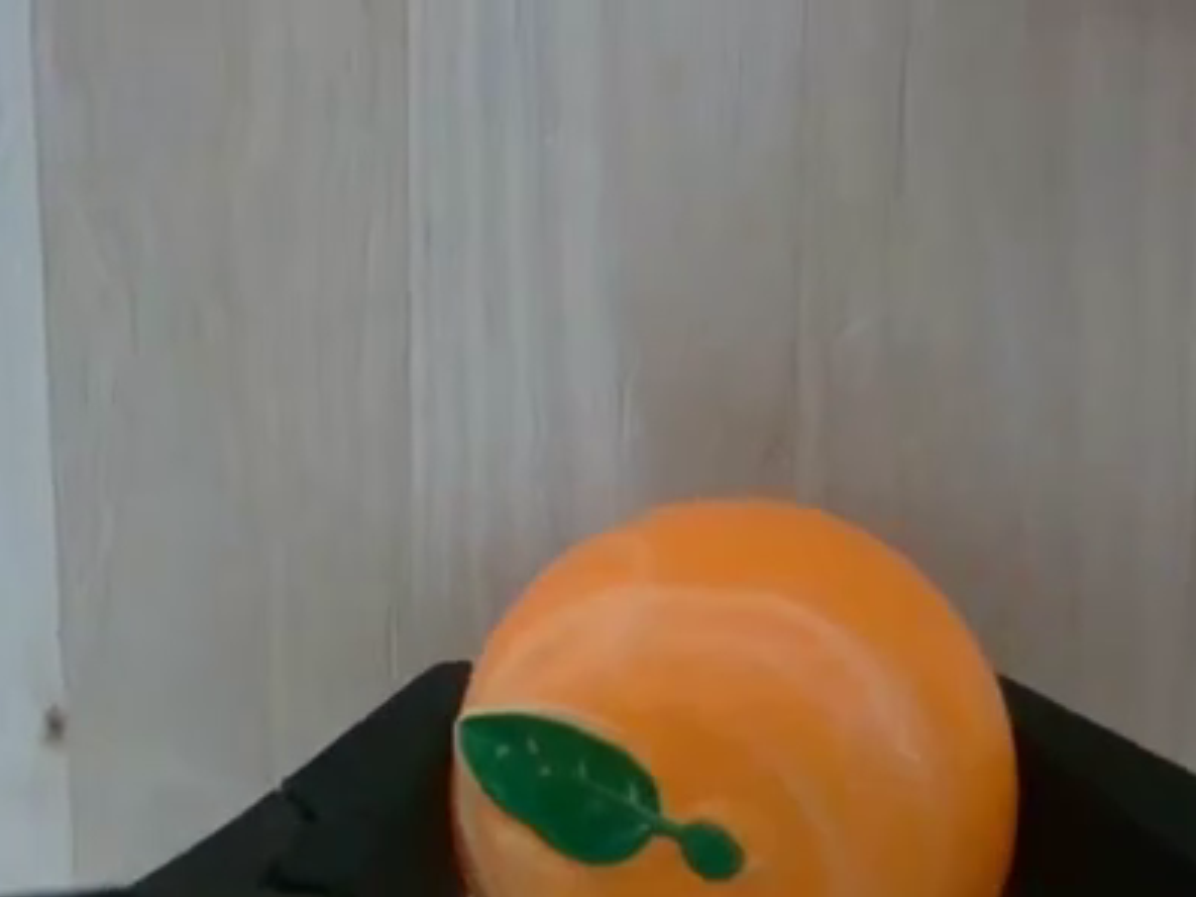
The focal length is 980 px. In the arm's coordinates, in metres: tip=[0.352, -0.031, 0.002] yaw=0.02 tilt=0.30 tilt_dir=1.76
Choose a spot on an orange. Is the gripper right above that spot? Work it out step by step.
Orange: pixel (734, 746)
Spot straight below the gripper: (749, 725)
Offset right in the picture ≈ -0.002 m
Offset up in the picture ≈ 0.006 m (measured parallel to the ground, though from here the point appears below the landing spot)
Picture right, in the arm's axes = (cos(yaw), sin(yaw)) = (cos(0.02), sin(0.02)) = (1.000, 0.020)
Picture up, in the arm's axes = (-sin(yaw), cos(yaw)) = (-0.020, 1.000)
Move = offset right × picture right + offset up × picture up = -0.002 × (1.000, 0.020) + 0.006 × (-0.020, 1.000) = (-0.002, 0.006) m
New position = tip + move = (0.352, -0.031) + (-0.002, 0.006) = (0.350, -0.025) m
Distance to move = √((-0.002)² + 0.006²) = 0.006 m
Lined up (within 0.02 m)? 0.006 < 0.02, so yes
